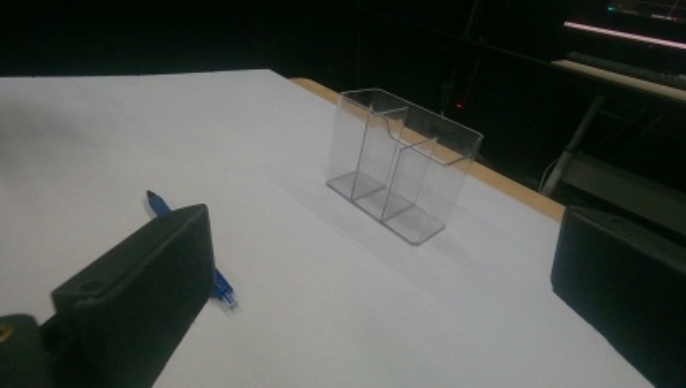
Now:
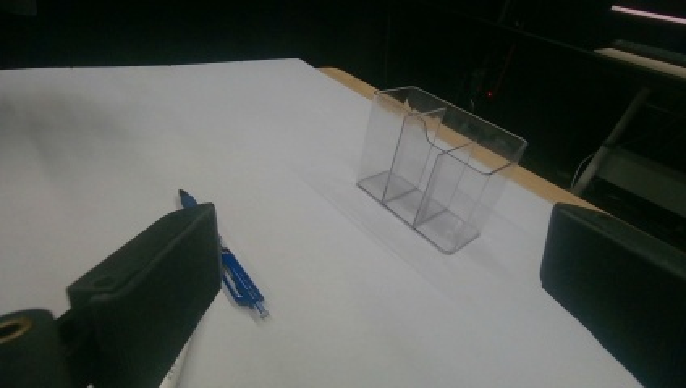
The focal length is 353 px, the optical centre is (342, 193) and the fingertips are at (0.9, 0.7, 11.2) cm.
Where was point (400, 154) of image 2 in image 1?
[365, 154]
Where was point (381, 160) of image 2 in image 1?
[348, 161]
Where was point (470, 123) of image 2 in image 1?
[431, 122]
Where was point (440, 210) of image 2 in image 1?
[408, 206]
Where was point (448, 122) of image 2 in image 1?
[412, 123]
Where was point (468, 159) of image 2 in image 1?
[431, 155]
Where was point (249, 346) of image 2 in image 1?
[219, 336]
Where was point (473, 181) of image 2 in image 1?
[433, 174]
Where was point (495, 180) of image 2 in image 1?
[454, 172]
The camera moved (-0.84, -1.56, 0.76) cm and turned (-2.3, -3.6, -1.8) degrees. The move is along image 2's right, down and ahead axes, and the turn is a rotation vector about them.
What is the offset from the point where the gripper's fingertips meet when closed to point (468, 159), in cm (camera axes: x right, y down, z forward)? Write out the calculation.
Same point in image 1: (431, 155)
Lens distortion: small
With the camera's turn undone = (431, 155) rotated by (2.3, 3.6, 1.8) degrees = (457, 143)
Disparity in y = 143 - 159 = -16 px
Pixels from centre = 143 - 193 = -50 px
Depth = (focal length * move down - pixels from centre * move ahead) / disparity = (353 * (-1.56) - (-50) * 0.76) / (-16) = (-550.68 - (-38)) / (-16) = -512.68 / (-16) = 32.0 cm
Right of the camera = (x - centre x) * depth / focal length = (468 - 342) * 32.0 / 353 = 11.4 cm
Down from the camera = (y - centre y) * depth / focal length = (159 - 193) * 32.0 / 353 = -3.1 cm
From the fingertips = (right, down, depth) - fingertips = (11.4, -3.1, 32.0) - (0.9, 0.7, 11.2) = (10.5, -3.8, 20.8) cm
If I closed now, would that point be between the fingertips? no
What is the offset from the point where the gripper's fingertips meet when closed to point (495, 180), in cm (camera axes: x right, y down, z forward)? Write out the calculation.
Same point in image 1: (454, 172)
Lens distortion: small
With the camera's turn undone = (454, 172) rotated by (2.3, 3.6, 1.8) degrees = (480, 161)
Disparity in y = 161 - 180 = -19 px
Pixels from centre = 161 - 193 = -32 px
Depth = (focal length * move down - pixels from centre * move ahead) / disparity = (353 * (-1.56) - (-32) * 0.76) / (-19) = (-550.68 - (-24.32)) / (-19) = -526.36 / (-19) = 27.7 cm
Right of the camera = (x - centre x) * depth / focal length = (495 - 342) * 27.7 / 353 = 12.0 cm
Down from the camera = (y - centre y) * depth / focal length = (180 - 193) * 27.7 / 353 = -1.0 cm
From the fingertips = (right, down, depth) - fingertips = (12.0, -1.0, 27.7) - (0.9, 0.7, 11.2) = (11.1, -1.7, 16.5) cm
If I closed now, would that point be between the fingertips? no
